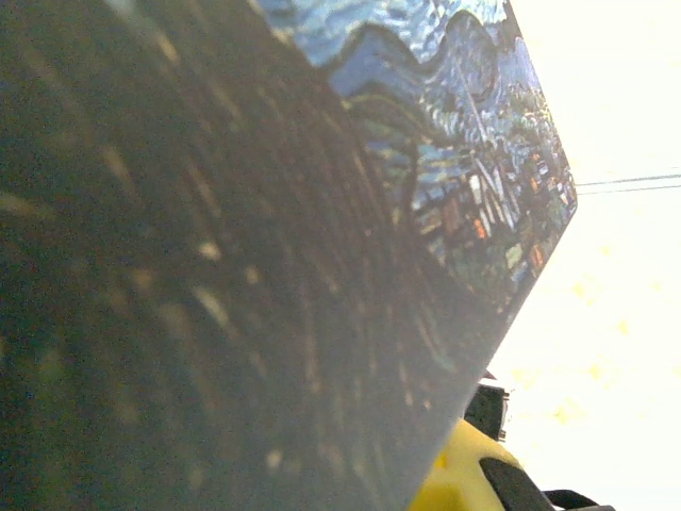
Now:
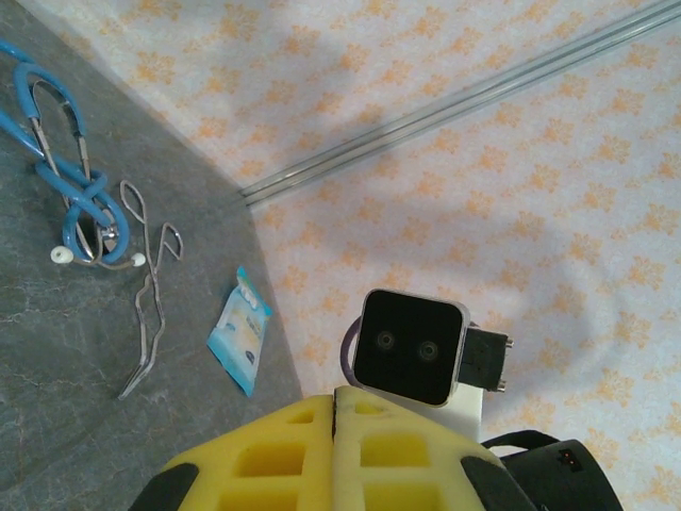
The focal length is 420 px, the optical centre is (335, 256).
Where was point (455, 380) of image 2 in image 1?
moved
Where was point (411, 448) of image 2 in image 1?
moved
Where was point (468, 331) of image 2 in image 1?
on the gripper
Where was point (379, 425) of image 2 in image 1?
moved
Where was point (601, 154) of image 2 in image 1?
out of view
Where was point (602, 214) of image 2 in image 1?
out of view
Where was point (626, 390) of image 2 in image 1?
out of view
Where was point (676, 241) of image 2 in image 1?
out of view
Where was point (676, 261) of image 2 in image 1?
out of view
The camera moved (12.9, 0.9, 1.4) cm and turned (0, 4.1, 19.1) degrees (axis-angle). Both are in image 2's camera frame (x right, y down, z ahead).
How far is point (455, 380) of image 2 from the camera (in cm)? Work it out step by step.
Same point in image 1: it moved, so can't triangulate
Depth ≈ 16.4 cm
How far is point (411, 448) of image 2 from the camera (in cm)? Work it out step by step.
Same point in image 1: it moved, so can't triangulate
Depth ≈ 6.9 cm
